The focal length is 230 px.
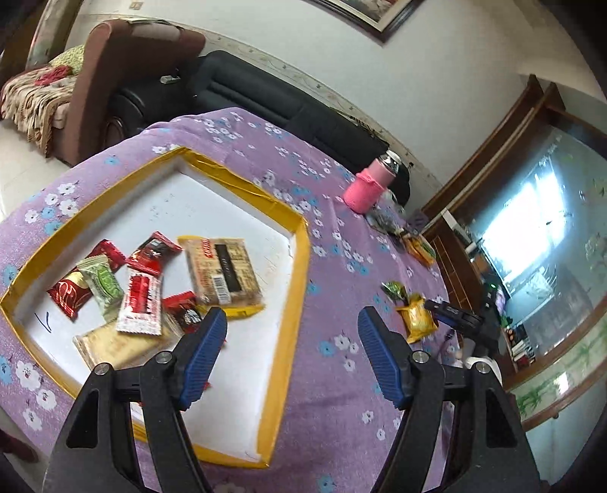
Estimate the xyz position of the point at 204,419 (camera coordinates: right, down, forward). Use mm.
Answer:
(-72, 139, 143)

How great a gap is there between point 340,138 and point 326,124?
0.14m

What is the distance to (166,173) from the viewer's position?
0.946 ft

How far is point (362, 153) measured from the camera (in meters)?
1.51

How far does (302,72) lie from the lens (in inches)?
54.15

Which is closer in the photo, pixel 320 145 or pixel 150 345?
pixel 150 345

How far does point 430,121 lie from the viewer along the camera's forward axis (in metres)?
1.46

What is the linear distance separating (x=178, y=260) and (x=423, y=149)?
2038mm

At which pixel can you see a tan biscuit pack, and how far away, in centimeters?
[222, 269], 23.4 centimeters

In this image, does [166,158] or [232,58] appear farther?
[232,58]

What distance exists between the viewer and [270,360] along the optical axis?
215 mm

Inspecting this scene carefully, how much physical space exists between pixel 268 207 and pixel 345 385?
0.27 metres

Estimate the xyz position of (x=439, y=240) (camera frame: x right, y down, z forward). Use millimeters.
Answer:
(1019, -59, 1386)

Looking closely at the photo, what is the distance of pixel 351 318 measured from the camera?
0.33 m

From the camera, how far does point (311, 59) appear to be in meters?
1.30

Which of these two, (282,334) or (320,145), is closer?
(282,334)

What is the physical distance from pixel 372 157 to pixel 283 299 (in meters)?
1.57

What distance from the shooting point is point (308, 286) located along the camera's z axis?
0.33 metres
